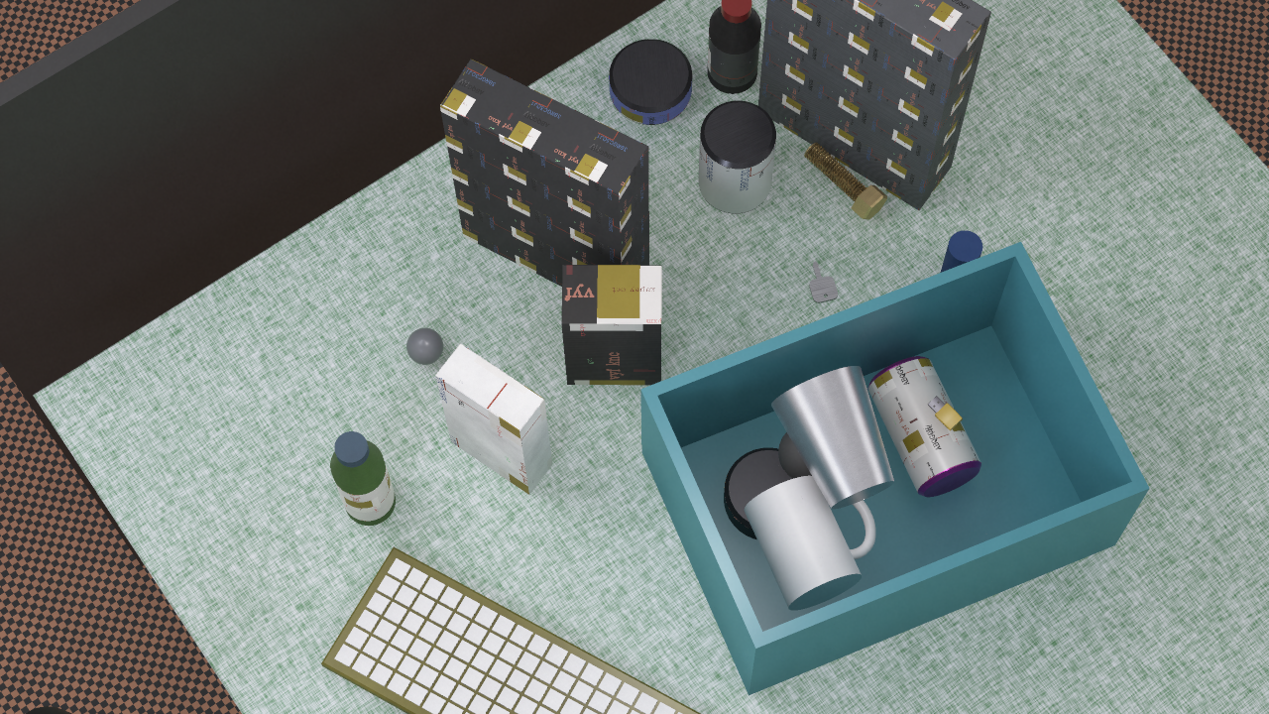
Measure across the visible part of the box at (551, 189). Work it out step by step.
Physical size ≈ 21.9 cm
Opposite edges: (445, 136), (648, 238)
Size in the image = √((648 - 445)² + (238 - 136)²) = 227 px
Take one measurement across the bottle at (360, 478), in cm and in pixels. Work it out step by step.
Physical size ≈ 4.8 cm
Opposite edges: (337, 486), (387, 470)
Size in the image = √((387 - 337)² + (486 - 470)²) = 52 px
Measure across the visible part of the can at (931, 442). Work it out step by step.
Physical size ≈ 13.0 cm
Opposite edges: (893, 364), (954, 488)
Size in the image = √((954 - 893)² + (488 - 364)²) = 138 px
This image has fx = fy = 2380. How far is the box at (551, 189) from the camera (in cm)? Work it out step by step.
Distance = focal length × physical size / size in the image = 2380 × 21.9 / 227 = 229.6 cm
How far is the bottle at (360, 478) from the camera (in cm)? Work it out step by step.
Distance = focal length × physical size / size in the image = 2380 × 4.8 / 52 = 219.7 cm
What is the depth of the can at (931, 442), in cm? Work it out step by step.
Distance = focal length × physical size / size in the image = 2380 × 13.0 / 138 = 224.2 cm
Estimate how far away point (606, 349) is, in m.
2.242
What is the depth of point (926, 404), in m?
2.246
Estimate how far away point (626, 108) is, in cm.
241.4
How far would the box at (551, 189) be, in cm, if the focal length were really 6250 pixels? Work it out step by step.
Distance = focal length × physical size / size in the image = 6250 × 21.9 / 227 = 603.0 cm
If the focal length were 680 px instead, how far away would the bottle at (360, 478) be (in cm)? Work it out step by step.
Distance = focal length × physical size / size in the image = 680 × 4.8 / 52 = 62.8 cm
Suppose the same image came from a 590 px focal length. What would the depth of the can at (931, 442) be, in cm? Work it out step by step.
Distance = focal length × physical size / size in the image = 590 × 13.0 / 138 = 55.6 cm
